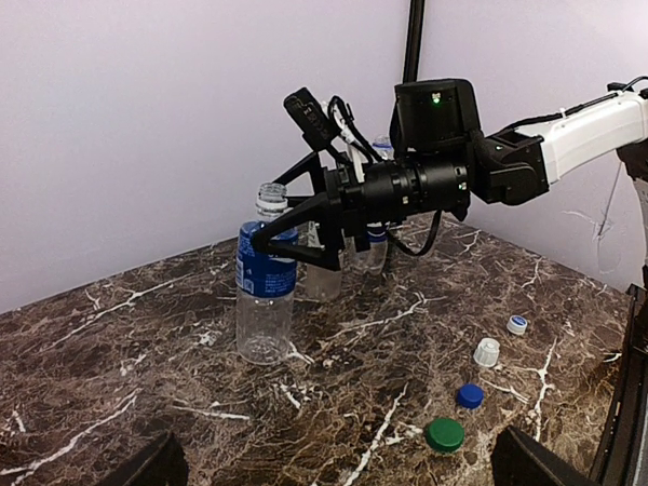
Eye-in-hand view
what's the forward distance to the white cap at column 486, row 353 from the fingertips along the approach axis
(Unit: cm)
29.0 cm
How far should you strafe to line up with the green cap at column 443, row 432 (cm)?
right 11.0 cm
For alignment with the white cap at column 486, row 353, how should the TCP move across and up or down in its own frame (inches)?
right 7.7 in; down 8.0 in
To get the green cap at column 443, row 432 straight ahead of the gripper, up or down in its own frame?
down
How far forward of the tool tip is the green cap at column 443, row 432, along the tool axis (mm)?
175 mm
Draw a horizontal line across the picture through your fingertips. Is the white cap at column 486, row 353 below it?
no
